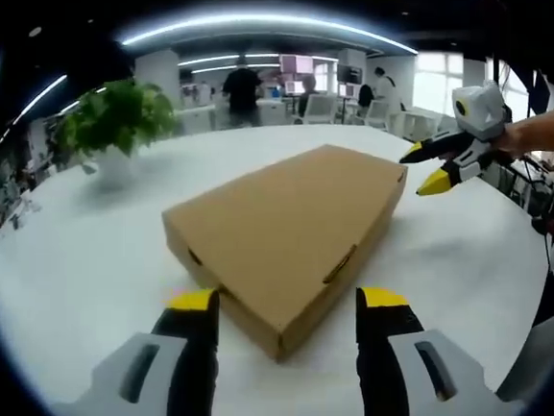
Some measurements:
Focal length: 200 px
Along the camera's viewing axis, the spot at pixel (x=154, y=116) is 42.6 centimetres out.
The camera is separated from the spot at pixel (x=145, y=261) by 23.6 centimetres.
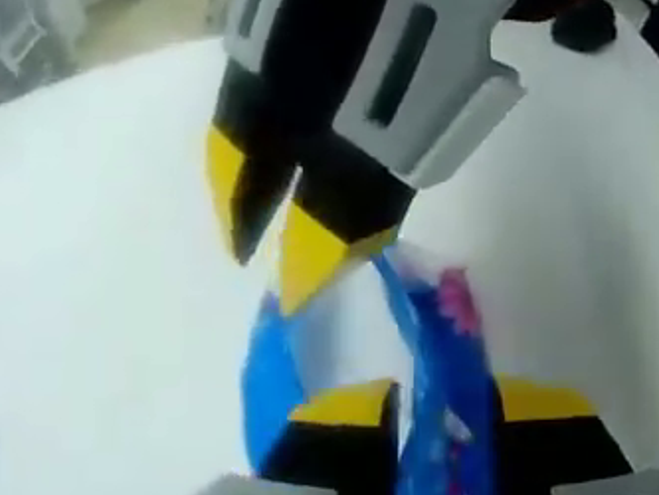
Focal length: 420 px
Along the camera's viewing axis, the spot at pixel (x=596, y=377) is 16.6 centimetres out.
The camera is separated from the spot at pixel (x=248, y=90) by 11.3 centimetres.
